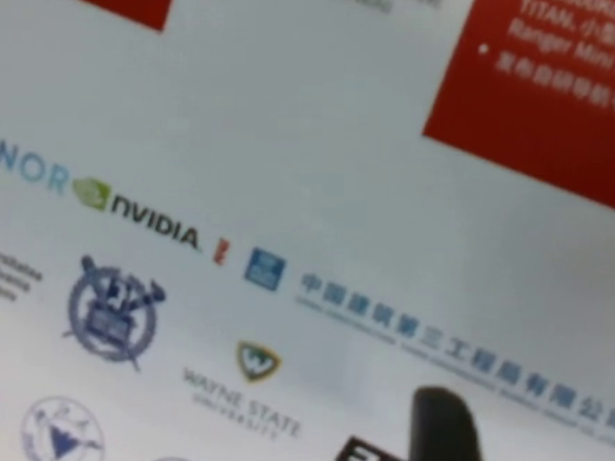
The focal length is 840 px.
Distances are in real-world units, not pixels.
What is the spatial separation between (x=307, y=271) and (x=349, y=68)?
0.118 ft

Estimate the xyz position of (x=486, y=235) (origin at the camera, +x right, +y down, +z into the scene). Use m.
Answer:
(0.030, 0.001, 0.140)

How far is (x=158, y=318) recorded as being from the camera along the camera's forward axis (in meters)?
0.16

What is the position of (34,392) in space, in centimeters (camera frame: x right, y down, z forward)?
(-5.5, 3.2, 16.9)

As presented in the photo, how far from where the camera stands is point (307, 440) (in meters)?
0.15

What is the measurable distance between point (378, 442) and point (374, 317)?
0.02m

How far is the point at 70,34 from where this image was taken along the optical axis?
0.518ft

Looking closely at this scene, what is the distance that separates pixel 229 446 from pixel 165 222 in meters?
0.04

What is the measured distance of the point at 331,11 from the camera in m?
0.14

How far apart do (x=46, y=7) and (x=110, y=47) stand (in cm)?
1.6

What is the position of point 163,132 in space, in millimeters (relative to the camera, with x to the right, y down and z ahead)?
(-26, -18, 154)

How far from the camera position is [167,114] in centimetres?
15.3

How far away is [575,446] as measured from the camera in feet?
0.46

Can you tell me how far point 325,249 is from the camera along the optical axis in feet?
0.48

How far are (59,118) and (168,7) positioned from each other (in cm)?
3.0

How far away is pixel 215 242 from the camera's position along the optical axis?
153 millimetres

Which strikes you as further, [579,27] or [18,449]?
[18,449]

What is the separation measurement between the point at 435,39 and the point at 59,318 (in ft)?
0.29

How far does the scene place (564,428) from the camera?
140 mm
